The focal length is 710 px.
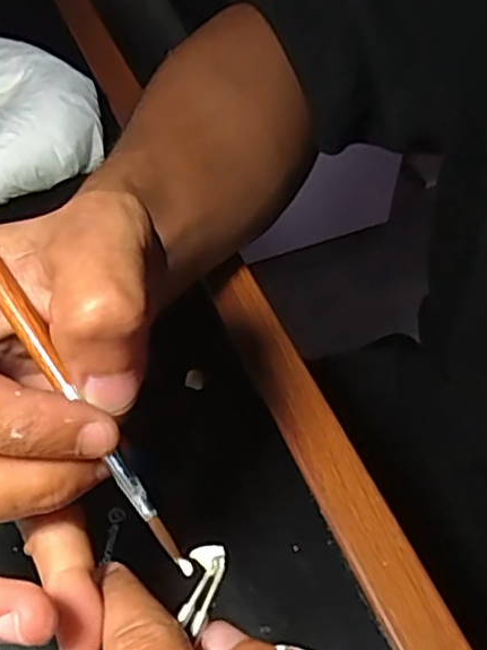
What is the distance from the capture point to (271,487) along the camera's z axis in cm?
28.3

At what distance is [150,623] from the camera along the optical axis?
15.8cm

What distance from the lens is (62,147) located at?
1.274 ft

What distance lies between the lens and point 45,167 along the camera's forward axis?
38.9 centimetres

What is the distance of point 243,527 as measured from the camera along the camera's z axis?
271mm

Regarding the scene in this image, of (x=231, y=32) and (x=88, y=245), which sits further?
(x=231, y=32)

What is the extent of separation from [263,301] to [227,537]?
0.125 meters

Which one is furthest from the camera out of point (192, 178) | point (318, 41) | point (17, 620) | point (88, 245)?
point (318, 41)

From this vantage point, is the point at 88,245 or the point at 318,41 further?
the point at 318,41

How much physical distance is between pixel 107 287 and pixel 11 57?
1.011 ft

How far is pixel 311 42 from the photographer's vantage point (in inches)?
13.92

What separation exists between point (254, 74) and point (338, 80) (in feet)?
0.132

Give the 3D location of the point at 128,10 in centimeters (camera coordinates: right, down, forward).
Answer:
(-19.7, -51.8, 123.8)

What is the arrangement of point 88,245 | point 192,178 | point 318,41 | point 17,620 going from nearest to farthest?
point 17,620
point 88,245
point 192,178
point 318,41

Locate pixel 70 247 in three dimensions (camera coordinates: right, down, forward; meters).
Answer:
(-0.042, -0.018, 0.172)

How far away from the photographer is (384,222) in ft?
5.002

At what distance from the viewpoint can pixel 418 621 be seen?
248 mm

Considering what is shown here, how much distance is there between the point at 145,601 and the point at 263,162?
0.736 feet

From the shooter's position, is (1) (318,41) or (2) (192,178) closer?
(2) (192,178)

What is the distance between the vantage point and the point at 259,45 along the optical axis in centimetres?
35.4

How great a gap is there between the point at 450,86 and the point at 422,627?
0.717 feet

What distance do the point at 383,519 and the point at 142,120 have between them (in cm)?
19.4

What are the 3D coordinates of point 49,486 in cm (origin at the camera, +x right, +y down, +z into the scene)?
(-4.7, 3.9, 16.7)
